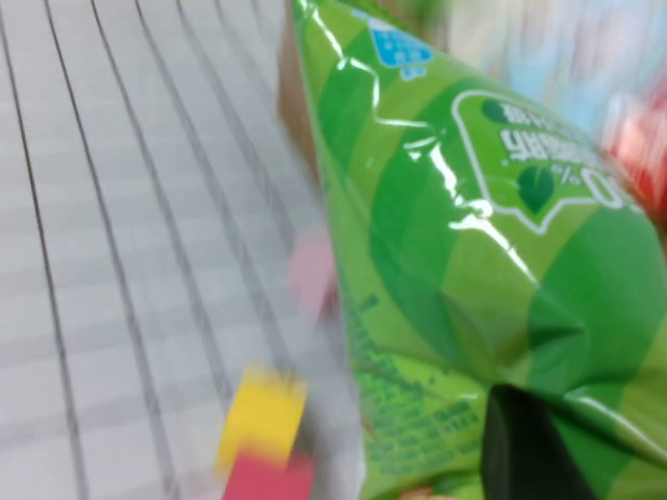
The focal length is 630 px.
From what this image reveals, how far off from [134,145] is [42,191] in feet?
0.258

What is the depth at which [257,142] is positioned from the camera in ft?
1.669

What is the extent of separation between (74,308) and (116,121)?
178 millimetres

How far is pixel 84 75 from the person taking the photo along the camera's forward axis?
1.686ft

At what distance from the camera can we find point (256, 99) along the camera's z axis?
0.545 m

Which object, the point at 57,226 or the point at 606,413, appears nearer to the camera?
the point at 606,413

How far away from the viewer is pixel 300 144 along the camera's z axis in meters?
0.486

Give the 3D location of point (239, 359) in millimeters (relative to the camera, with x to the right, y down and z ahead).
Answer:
(-54, 57, 373)

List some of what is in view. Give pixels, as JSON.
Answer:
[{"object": "bag", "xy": [469, 261]}]

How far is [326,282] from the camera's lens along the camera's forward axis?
0.379 metres

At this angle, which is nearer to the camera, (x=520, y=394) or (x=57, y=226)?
(x=520, y=394)

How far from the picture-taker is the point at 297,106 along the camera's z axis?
0.473 meters

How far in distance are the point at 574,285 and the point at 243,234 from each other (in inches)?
14.11

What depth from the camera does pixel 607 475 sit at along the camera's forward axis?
10.6 cm

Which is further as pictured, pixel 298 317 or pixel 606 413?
pixel 298 317

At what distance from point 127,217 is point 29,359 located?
120 mm

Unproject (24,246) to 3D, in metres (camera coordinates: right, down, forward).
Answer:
(-0.189, -0.011, 0.392)

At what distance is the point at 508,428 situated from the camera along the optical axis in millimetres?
97
